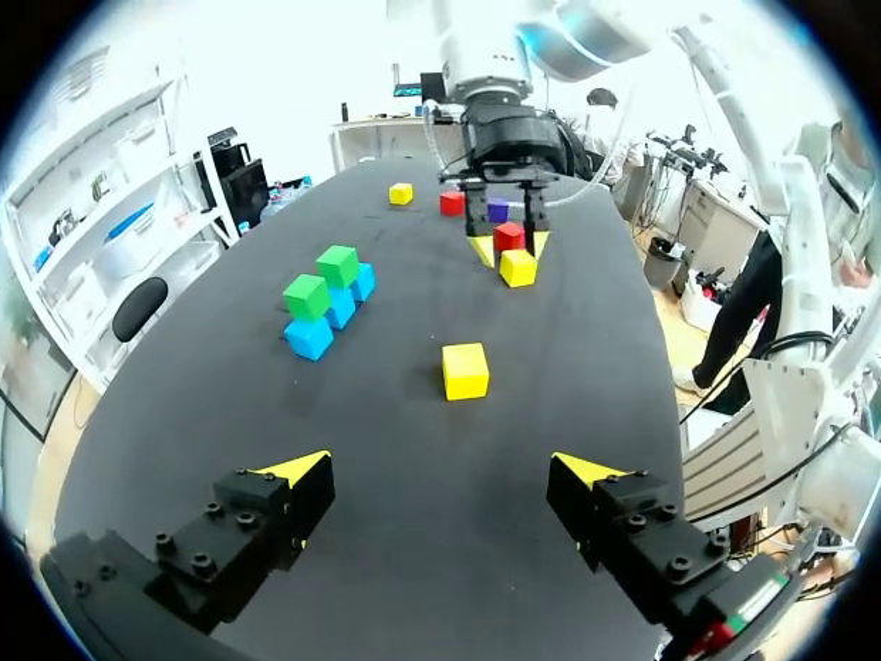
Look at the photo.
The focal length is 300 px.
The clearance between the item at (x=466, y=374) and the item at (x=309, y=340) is 10.5 centimetres.
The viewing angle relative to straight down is 44°.
